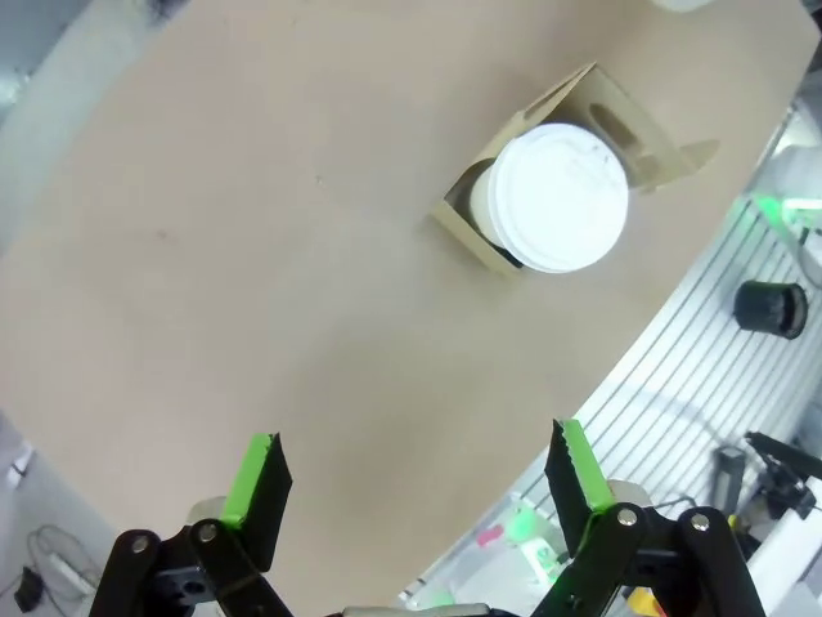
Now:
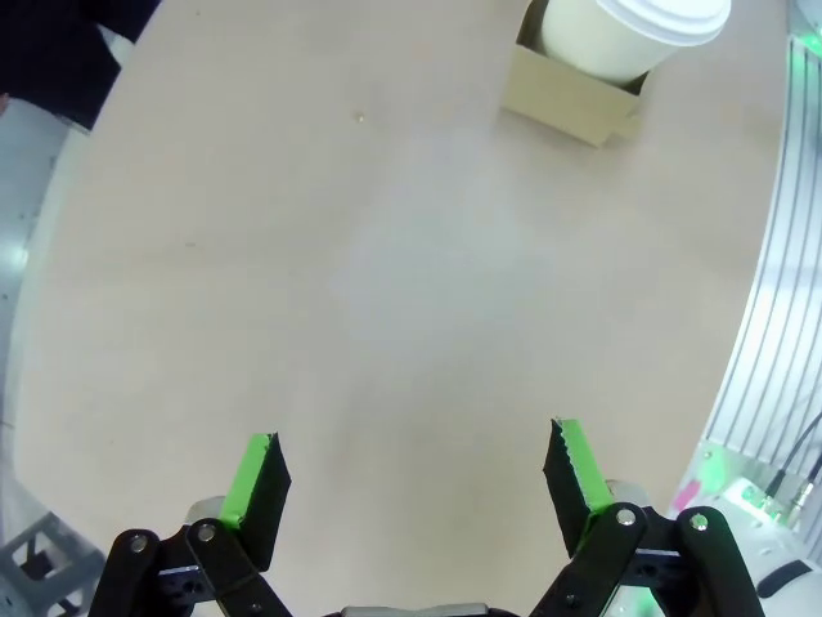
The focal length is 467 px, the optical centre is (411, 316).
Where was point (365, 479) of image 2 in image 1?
[243, 450]
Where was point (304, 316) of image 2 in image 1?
[232, 322]
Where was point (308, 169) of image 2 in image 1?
[268, 211]
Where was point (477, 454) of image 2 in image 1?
[325, 459]
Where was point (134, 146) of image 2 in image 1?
[139, 129]
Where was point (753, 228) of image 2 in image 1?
[599, 370]
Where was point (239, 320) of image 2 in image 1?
[184, 307]
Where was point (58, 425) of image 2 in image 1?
[17, 333]
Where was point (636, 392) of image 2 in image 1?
[453, 455]
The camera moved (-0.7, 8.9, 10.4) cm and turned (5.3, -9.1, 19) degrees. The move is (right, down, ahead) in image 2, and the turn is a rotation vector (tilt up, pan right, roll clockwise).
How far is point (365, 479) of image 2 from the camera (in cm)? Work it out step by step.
Match in image 1: (243, 450)
Lens distortion: too large to triangulate
Depth by eye ≈ 33.1 cm
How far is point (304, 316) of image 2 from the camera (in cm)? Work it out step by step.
Match in image 1: (232, 322)
Lens distortion: too large to triangulate
Depth by eye ≈ 33.4 cm
